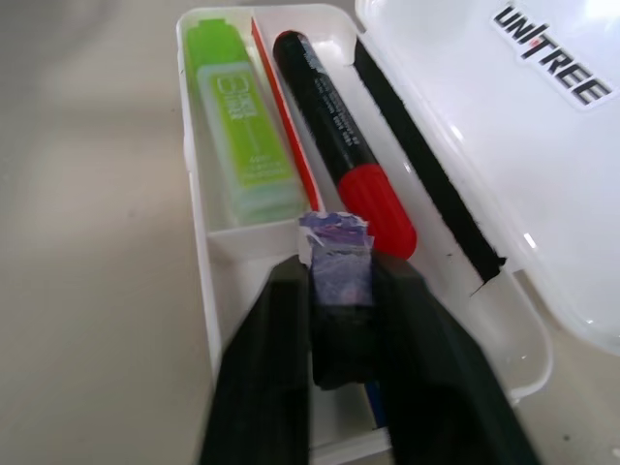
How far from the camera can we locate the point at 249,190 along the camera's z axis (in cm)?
12.4

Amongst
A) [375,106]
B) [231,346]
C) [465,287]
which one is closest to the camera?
[231,346]

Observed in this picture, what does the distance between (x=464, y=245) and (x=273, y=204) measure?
6.6cm

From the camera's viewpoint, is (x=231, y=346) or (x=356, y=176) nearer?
(x=231, y=346)

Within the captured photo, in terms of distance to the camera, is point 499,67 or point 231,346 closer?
point 231,346

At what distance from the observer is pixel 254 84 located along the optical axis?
0.488ft

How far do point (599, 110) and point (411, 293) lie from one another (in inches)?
3.70

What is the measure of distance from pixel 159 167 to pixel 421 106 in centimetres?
10.8

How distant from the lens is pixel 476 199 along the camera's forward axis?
13.4 cm

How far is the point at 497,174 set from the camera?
0.433 feet

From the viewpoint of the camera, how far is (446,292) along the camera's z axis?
126 mm

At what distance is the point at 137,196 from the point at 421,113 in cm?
11.6

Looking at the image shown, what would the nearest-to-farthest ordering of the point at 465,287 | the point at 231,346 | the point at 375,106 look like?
the point at 231,346 → the point at 465,287 → the point at 375,106

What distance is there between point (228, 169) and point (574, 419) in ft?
0.429

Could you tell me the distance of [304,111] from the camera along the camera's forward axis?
15.0 cm

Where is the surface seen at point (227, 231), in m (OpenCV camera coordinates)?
(-0.024, 0.000, 0.120)

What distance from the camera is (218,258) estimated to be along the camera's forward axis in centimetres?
12.6

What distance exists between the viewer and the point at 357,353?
77 millimetres

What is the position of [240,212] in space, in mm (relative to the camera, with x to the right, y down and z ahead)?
(-21, -6, 124)

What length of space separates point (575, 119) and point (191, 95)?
140mm

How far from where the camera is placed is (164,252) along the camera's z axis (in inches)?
5.30

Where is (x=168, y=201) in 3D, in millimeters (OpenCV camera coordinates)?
(-52, -12, 146)

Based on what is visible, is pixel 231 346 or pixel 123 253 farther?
pixel 123 253
